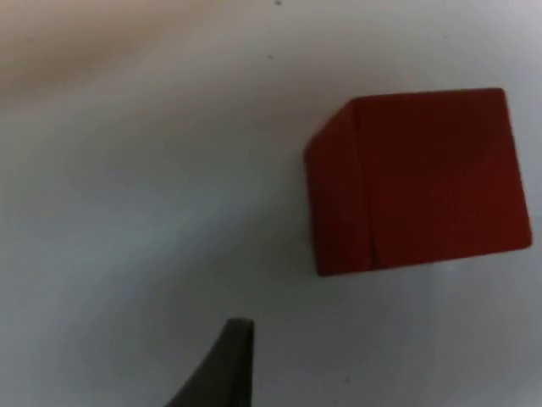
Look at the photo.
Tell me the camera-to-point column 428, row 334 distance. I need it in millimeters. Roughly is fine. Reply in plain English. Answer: Estimated at 190 millimeters.
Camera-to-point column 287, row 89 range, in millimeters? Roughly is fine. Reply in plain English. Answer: 198 millimeters from the camera.
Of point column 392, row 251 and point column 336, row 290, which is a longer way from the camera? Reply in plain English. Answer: Point column 336, row 290 is further.
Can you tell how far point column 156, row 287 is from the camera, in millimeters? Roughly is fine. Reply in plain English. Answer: Roughly 172 millimeters from the viewpoint.
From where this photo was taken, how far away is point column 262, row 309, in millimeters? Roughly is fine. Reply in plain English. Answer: I'd say 178 millimeters.
